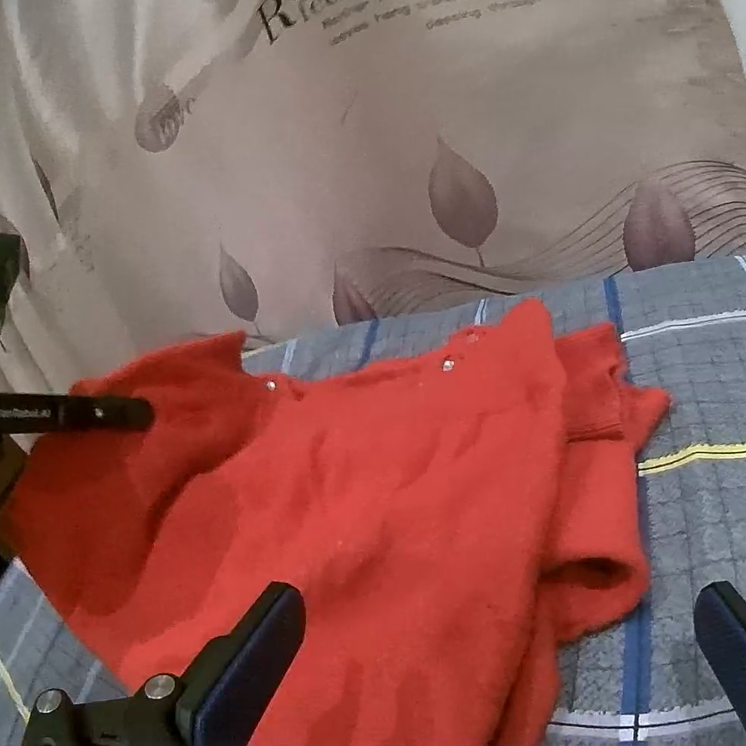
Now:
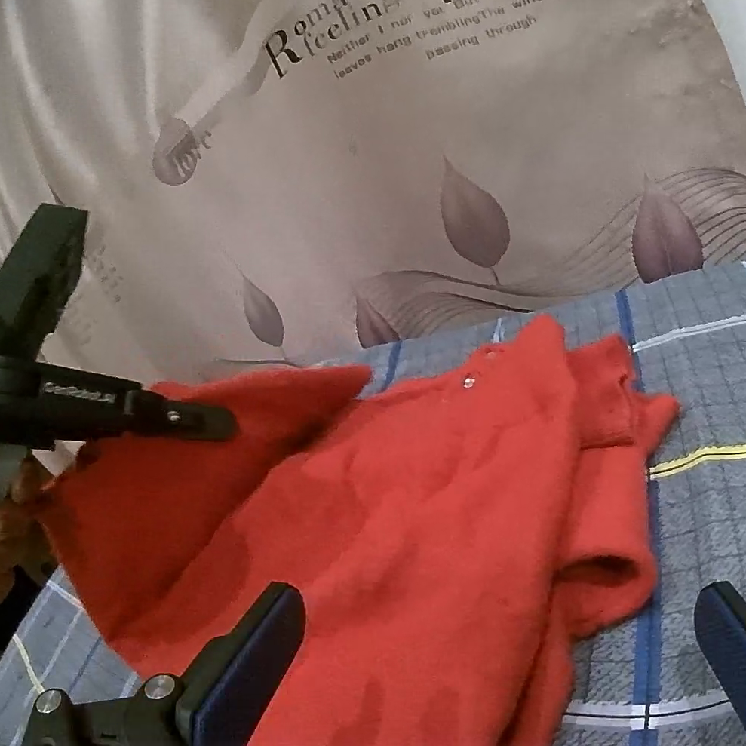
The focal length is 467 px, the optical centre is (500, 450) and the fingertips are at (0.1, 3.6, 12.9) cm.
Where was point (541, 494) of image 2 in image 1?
[529, 489]
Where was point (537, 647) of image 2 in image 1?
[523, 652]
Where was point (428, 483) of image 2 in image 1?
[405, 471]
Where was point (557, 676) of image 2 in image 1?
[543, 683]
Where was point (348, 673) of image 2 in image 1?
[321, 673]
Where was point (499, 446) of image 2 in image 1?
[482, 435]
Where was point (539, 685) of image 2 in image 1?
[524, 692]
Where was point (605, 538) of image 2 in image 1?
[595, 538]
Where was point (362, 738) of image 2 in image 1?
out of view
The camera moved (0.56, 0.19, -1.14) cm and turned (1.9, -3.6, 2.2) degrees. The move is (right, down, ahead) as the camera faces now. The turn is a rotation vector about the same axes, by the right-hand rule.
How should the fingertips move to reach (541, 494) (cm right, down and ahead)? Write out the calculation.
Same point in image 1: (529, 489)
Lens distortion: small
Corrected for the turn = (529, 489) rotated by (-1.9, 3.6, -2.2) degrees = (561, 503)
Disparity in x = 561 − 541 = 20 px
Pixels from centre = 561 − 500 = 61 px
Depth = (focal length × move right − pixels from centre × move ahead) ÷ disparity = (467 × 0.56 − 61 × (-1.14)) ÷ 20 = (261.52 − (-69.54)) ÷ 20 = 331.06 ÷ 20 = 16.6 cm
Right of the camera = (x − centre x) × depth ÷ focal length = (541 − 500) × 16.6 ÷ 467 = 1.5 cm
Down from the camera = (y − centre y) × depth ÷ focal length = (494 − 450) × 16.6 ÷ 467 = 1.6 cm
Offset = (right, down, depth) − fingertips = (1.5, 1.6, 16.6) − (0.1, 3.6, 12.9) = (1.4, -2.0, 3.7) cm
Would closing now pinch that exact spot? no
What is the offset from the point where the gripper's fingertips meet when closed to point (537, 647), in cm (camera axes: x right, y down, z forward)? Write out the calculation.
Same point in image 1: (523, 652)
Lens distortion: small
Corrected for the turn = (523, 652) rotated by (-1.9, 3.6, -2.2) degrees = (561, 670)
Disparity in x = 561 − 537 = 24 px
Pixels from centre = 561 − 500 = 61 px
Depth = (focal length × move right − pixels from centre × move ahead) ÷ disparity = (467 × 0.56 − 61 × (-1.14)) ÷ 24 = (261.52 − (-69.54)) ÷ 24 = 331.06 ÷ 24 = 13.8 cm
Right of the camera ≈ 1.2 cm
Down from the camera ≈ 6.2 cm
Offset = (right, down, depth) − fingertips = (1.2, 6.2, 13.8) − (0.1, 3.6, 12.9) = (1.1, 2.6, 0.9) cm
Would closing now pinch that exact spot? no
